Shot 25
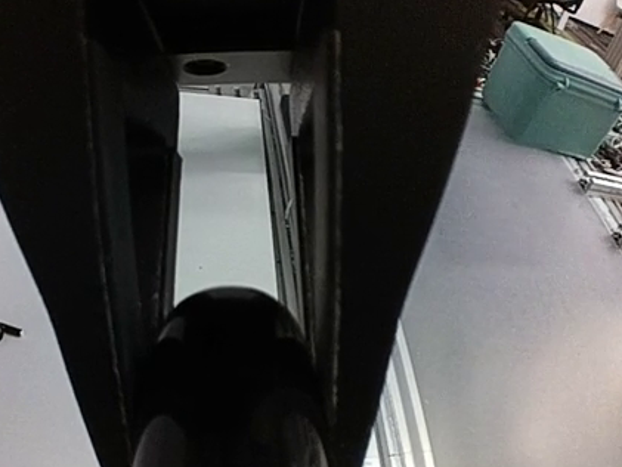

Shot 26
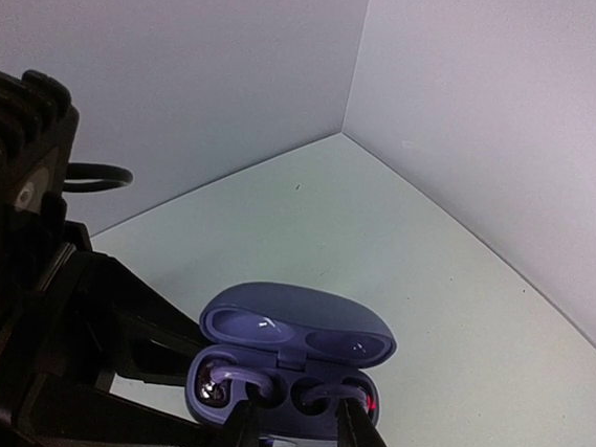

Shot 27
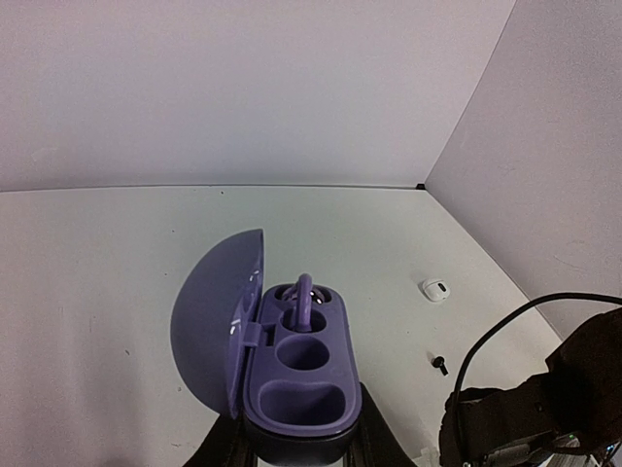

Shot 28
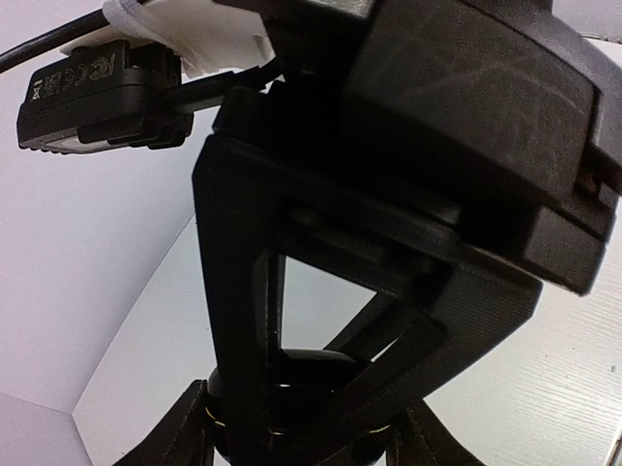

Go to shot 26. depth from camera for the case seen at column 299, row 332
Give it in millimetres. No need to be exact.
106
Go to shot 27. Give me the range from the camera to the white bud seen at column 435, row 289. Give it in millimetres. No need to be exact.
548
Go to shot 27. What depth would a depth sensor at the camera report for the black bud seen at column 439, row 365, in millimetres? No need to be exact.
431
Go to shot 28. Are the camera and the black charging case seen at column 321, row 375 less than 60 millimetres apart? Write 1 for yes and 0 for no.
0
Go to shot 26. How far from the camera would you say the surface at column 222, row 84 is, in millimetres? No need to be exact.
504
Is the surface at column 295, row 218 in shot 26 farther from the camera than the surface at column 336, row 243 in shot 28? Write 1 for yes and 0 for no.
1
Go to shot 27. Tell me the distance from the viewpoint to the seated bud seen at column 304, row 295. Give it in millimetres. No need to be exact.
91
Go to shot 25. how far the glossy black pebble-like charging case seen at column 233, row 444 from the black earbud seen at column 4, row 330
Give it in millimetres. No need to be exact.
414
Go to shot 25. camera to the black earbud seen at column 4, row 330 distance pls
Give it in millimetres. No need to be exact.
372
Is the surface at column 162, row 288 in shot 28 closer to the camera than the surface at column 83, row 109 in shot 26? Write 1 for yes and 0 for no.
0
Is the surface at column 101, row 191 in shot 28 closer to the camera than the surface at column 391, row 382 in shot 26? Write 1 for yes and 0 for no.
0
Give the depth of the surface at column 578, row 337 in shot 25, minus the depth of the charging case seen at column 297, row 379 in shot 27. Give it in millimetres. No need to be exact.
466
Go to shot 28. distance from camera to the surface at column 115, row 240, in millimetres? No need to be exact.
535
